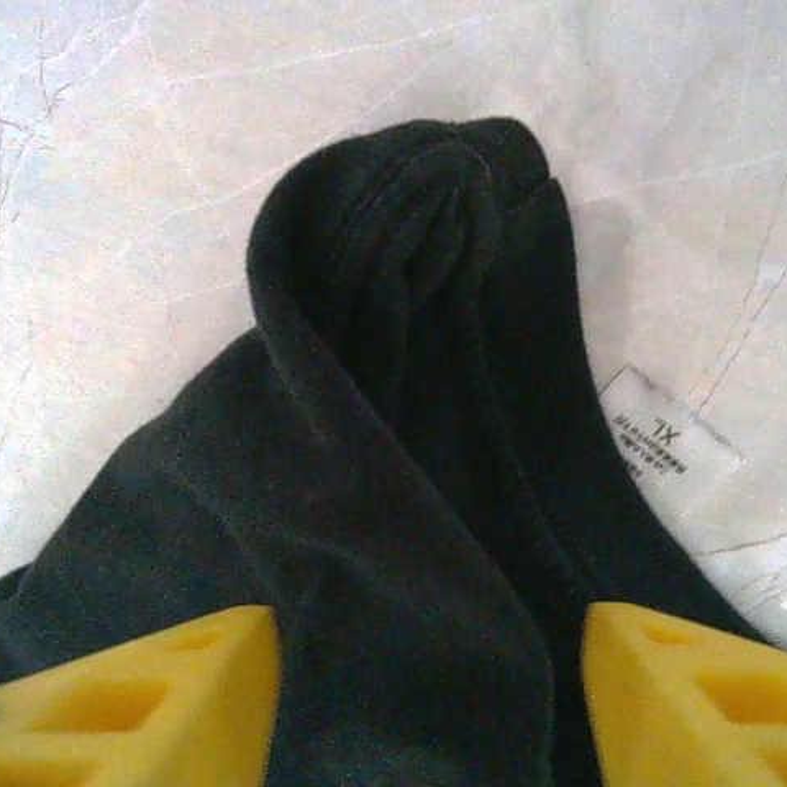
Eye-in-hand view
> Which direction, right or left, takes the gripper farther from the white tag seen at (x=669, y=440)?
left
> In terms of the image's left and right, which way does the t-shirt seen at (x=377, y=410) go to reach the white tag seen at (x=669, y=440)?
right
